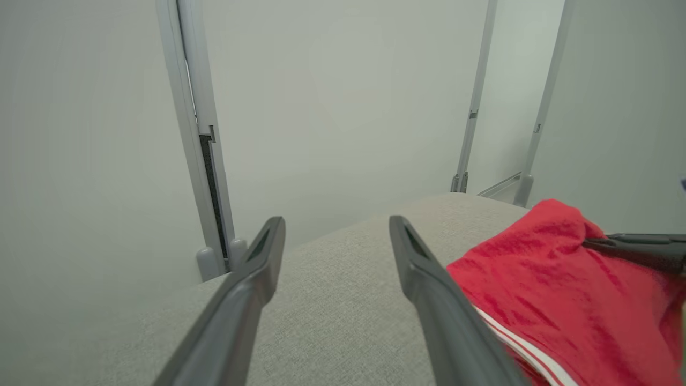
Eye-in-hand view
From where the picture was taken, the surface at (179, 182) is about 51.9 cm away.
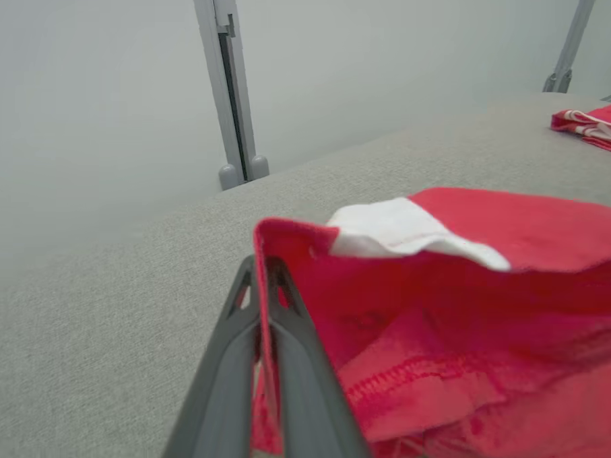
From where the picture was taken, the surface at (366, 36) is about 70.6 cm away.
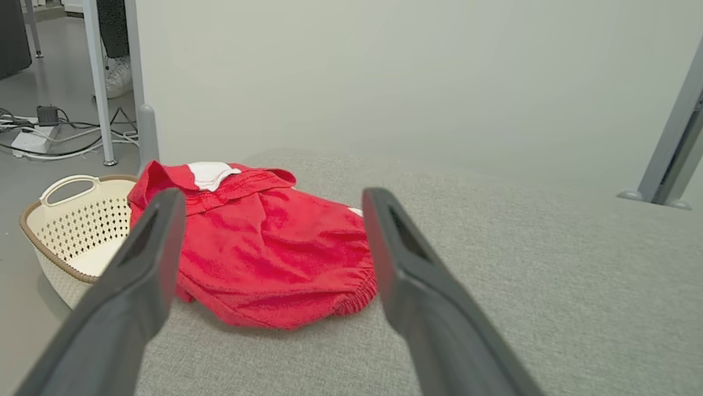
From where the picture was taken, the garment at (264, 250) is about 29.6 cm away.
